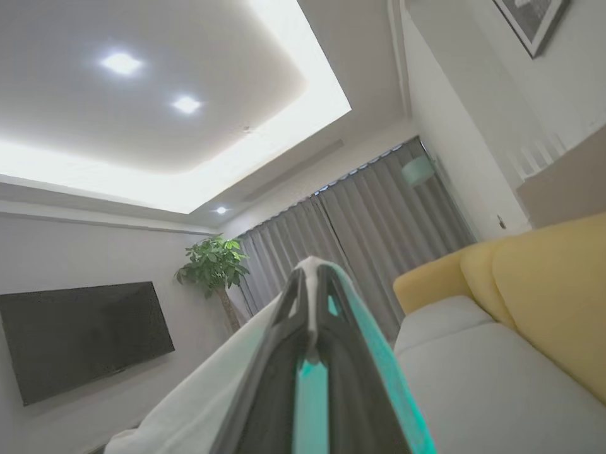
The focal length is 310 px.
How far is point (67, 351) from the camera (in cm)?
216.2
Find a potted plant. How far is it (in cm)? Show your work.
Location: (213, 270)
Edge pixels: (205, 296), (243, 254)
Size in pixels = sqrt((243 - 205)^2 + (296 - 254)^2) = 57 px
Actual size ≈ 67.1 cm
Depth = focal length * actual size / size in pixels = 310 * 67.1 / 57 = 364.9 cm
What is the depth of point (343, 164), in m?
4.029
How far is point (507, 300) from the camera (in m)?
1.371
